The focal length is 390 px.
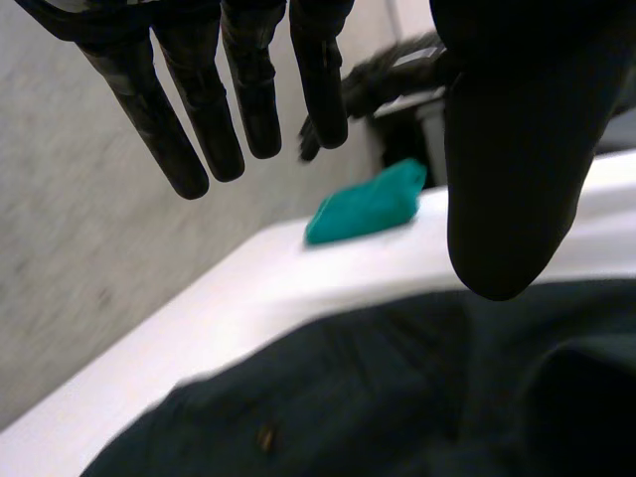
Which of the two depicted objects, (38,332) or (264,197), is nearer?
(38,332)

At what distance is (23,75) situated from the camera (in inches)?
21.37

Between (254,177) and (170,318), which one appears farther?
(254,177)

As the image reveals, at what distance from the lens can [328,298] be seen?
0.490 meters

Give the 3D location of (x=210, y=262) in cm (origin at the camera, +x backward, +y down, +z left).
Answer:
(-81.3, 4.4, 22.7)

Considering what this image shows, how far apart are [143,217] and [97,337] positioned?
0.214m

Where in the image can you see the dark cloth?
[397, 389]

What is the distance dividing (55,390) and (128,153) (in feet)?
1.268

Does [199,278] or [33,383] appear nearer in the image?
[33,383]

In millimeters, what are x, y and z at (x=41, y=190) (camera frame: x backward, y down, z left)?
(-545, -73, 391)

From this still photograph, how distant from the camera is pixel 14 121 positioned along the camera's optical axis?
1.728ft

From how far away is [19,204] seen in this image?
0.520m

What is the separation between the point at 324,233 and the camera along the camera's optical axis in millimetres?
688

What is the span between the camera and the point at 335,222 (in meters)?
0.678

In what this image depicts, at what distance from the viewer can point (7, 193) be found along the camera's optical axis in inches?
20.07

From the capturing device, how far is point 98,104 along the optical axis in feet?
2.084

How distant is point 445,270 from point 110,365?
1.524ft

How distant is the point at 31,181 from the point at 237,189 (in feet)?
1.416
